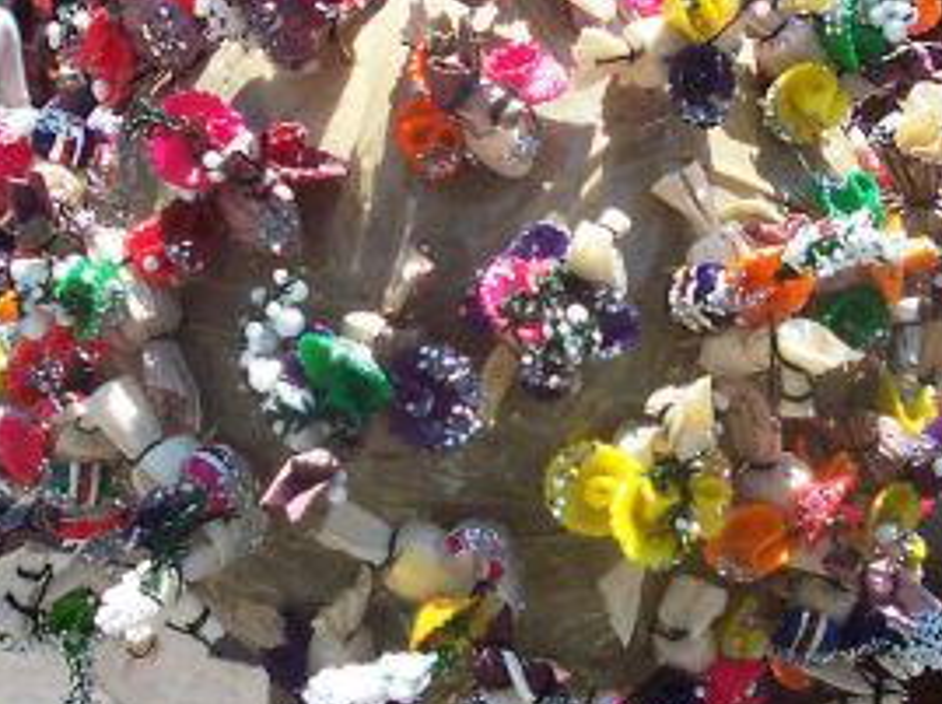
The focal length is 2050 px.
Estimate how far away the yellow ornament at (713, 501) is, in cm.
150.7
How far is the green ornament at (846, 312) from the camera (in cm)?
158.8
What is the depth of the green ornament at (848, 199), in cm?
163.0
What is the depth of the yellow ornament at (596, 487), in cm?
151.0
